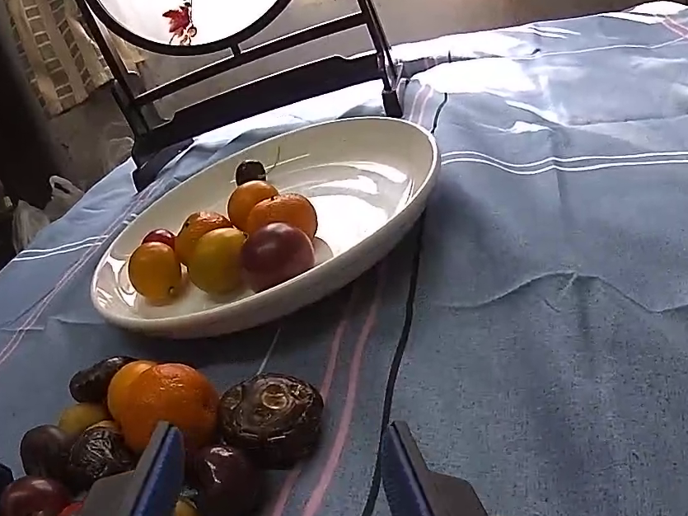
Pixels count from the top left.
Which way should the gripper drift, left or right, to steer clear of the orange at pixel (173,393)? right
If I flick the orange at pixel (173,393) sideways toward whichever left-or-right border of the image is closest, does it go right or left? left
